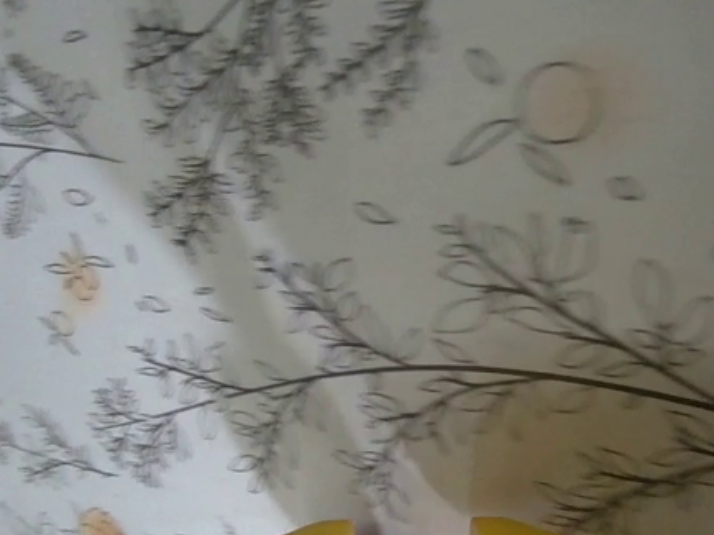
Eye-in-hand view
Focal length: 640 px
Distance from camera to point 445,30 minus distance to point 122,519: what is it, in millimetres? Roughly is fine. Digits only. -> -74
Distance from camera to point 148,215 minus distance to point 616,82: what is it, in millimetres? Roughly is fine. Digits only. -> 45
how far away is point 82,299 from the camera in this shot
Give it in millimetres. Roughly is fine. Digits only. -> 128
